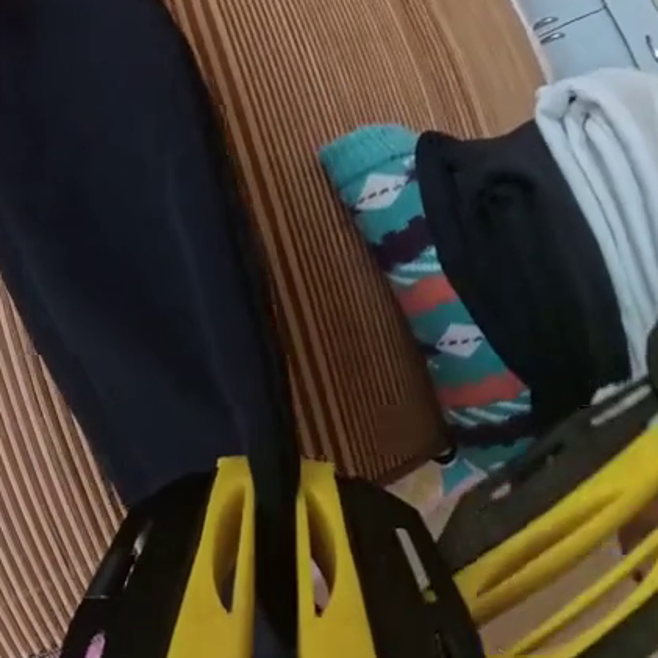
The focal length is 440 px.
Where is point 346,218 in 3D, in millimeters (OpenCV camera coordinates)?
(18, -115, 459)

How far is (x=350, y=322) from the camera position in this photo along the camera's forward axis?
436 millimetres

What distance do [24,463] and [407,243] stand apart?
365mm

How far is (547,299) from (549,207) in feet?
0.242

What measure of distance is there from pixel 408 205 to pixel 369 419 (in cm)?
20.6

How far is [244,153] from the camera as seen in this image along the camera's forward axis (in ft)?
1.342

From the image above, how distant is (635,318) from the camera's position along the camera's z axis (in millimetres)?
313

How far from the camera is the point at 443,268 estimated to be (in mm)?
400

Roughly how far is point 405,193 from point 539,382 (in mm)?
207

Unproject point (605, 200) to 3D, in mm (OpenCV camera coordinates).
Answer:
(213, -113, 313)

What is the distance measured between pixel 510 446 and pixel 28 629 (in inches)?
18.22

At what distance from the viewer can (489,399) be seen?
41.7cm

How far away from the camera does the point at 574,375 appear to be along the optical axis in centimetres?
34.9

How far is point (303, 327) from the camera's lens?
1.331ft

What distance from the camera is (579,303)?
0.332 m

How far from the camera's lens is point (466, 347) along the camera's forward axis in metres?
0.415

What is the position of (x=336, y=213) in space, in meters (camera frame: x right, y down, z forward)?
(0.009, -0.118, 0.453)
